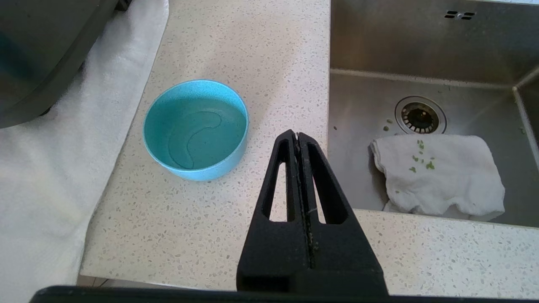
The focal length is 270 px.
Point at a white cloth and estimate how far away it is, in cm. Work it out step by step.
Pixel: (438, 172)
Edges: (375, 167), (501, 179)
Span in pixels = sqrt((501 - 375)^2 + (179 - 167)^2) = 127 px
Real span ≈ 26.8 cm
Depth = focal length * real span / span in pixels = 270 * 26.8 / 127 = 57.0 cm
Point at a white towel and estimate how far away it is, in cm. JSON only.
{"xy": [63, 176], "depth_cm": 31.8}
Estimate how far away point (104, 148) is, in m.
0.334
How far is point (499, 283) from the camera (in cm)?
28.3
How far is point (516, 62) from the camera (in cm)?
61.9
